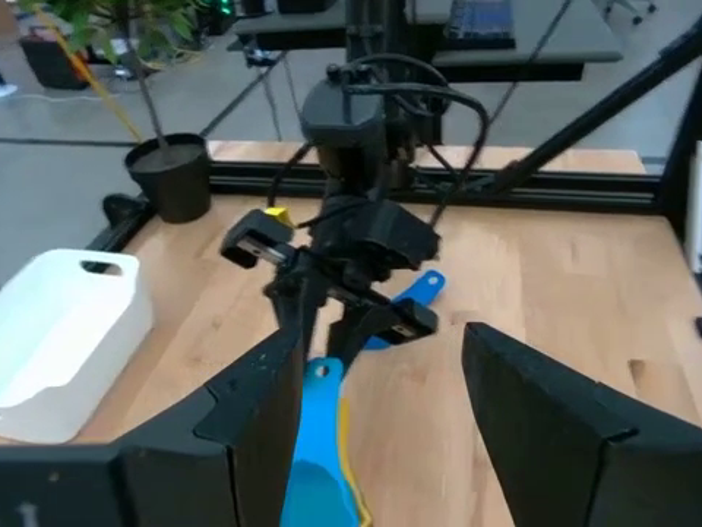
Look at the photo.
Give me the range from the camera to pixel 612,142. Report lengths in m. about 2.517 m
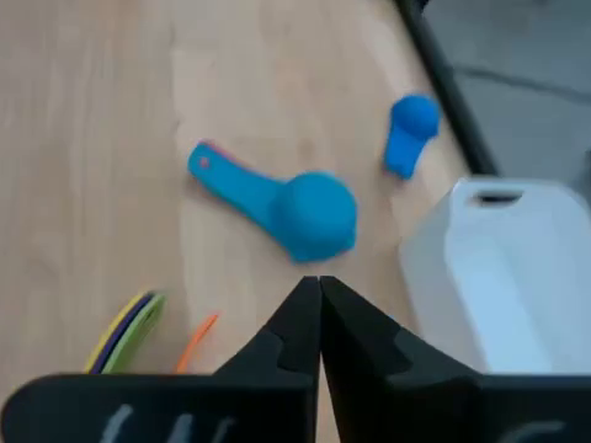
Give me the range from the camera to pixel 168,262. Report lengths in m. about 0.261 m
